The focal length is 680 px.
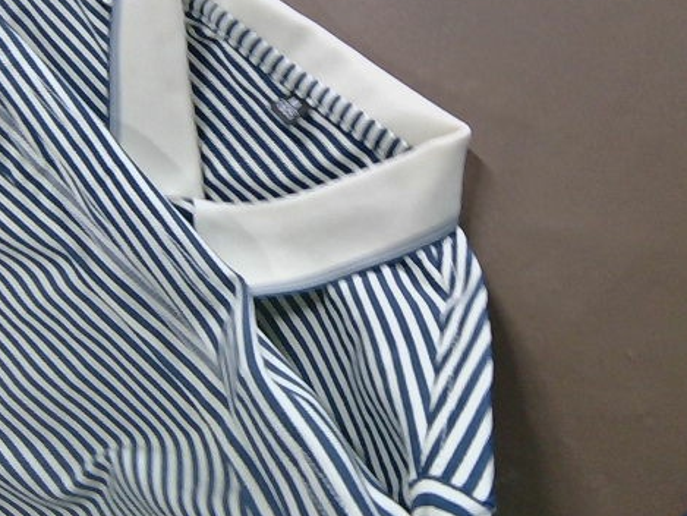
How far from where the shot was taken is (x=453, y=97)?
0.867 feet

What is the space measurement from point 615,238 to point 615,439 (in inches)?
2.82

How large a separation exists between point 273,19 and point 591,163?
0.138 meters

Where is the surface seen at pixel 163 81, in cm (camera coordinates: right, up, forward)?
(-7.6, 7.5, 28.8)

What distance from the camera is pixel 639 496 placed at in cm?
23.9

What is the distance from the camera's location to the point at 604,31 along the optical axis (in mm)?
245

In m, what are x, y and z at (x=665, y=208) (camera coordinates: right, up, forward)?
(0.115, 0.017, 0.236)

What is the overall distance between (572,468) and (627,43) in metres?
0.157

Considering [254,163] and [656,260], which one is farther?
[254,163]

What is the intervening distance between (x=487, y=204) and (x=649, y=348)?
0.254 ft

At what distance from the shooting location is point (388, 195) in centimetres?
24.6

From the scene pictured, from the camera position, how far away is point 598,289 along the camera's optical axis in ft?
0.796

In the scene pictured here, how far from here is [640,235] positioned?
23.9 centimetres

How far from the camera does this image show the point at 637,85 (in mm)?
240

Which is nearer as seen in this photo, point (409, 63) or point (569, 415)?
point (569, 415)

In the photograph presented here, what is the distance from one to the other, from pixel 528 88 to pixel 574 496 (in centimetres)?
15.1

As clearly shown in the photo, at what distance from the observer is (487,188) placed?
25.7 cm

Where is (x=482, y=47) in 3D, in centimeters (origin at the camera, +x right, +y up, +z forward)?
(5.5, 8.3, 26.0)

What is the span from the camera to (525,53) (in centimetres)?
25.5

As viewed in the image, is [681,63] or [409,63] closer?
[681,63]
